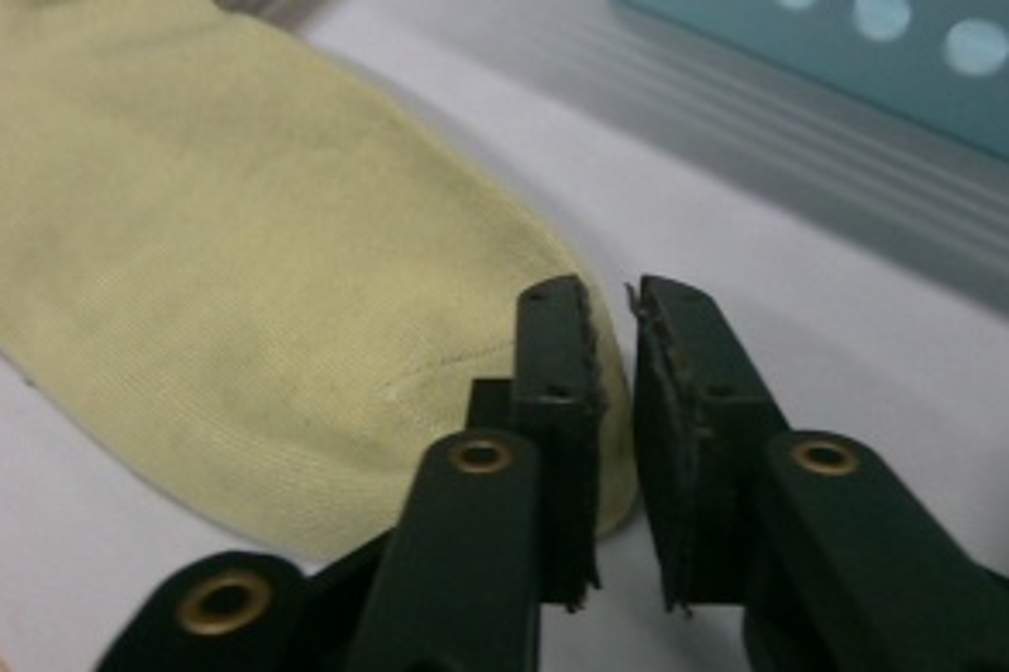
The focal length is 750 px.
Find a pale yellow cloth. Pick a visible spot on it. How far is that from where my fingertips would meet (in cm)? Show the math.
Where the fingertips would meet: pixel (604, 332), depth ≈ 11.2 cm
Pale yellow cloth: pixel (184, 215), depth ≈ 13.5 cm
Forward = object depth - fingertip depth = 13.5 - 11.2 = 2.3 cm
Right of the fingertips ≈ -7.4 cm
Down from the fingertips ≈ -2.0 cm
Total distance = sqrt(forward^2 + right^2 + down^2) = sqrt(2.3^2 + (-7.4)^2 + (-2.0)^2) = 8.0 cm
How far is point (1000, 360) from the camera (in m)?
0.111
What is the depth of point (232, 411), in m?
0.119
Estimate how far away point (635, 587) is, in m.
0.103
